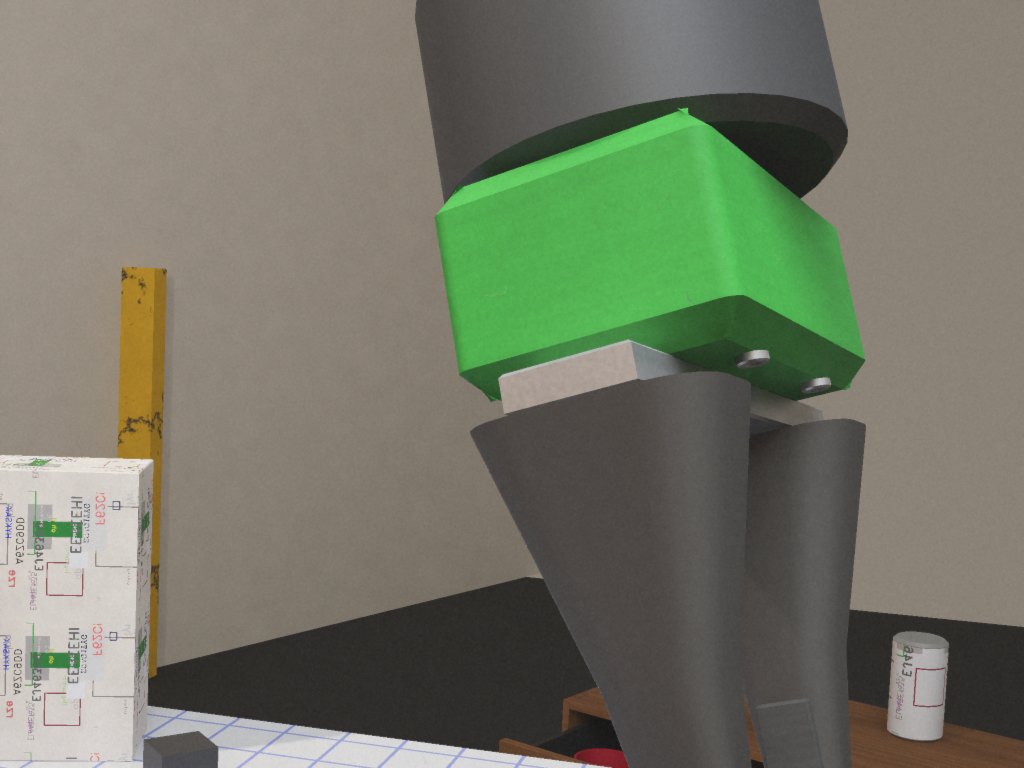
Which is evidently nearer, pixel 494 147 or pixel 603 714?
pixel 494 147

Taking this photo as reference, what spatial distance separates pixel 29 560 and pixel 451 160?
688 millimetres

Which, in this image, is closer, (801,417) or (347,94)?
(801,417)

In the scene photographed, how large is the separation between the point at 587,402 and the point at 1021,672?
452.3cm

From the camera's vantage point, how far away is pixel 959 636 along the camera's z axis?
473.6 centimetres

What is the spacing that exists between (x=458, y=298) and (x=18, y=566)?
27.61 inches

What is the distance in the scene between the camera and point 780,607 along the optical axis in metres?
0.23

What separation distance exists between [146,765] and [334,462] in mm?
3668

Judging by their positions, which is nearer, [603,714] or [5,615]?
[5,615]

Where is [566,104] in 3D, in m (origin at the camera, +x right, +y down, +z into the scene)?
(0.008, -0.041, 0.202)

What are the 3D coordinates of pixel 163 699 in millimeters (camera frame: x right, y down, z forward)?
(-933, 844, 3665)

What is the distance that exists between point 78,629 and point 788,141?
72.0 cm

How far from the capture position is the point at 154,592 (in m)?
3.83

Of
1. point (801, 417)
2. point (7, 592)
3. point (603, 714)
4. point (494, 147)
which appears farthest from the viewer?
point (603, 714)

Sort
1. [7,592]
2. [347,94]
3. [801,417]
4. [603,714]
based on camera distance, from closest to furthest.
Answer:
[801,417], [7,592], [603,714], [347,94]

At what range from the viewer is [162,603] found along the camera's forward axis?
3947 millimetres

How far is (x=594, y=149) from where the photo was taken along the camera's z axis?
0.652 feet

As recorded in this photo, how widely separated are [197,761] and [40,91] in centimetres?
304.1

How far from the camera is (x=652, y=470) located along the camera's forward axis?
17.8cm

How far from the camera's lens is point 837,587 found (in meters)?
0.23

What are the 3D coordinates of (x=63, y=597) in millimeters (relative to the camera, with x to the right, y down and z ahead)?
(-273, 130, 835)

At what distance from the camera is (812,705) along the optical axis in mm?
228

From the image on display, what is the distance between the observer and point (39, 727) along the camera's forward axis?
84.0 cm
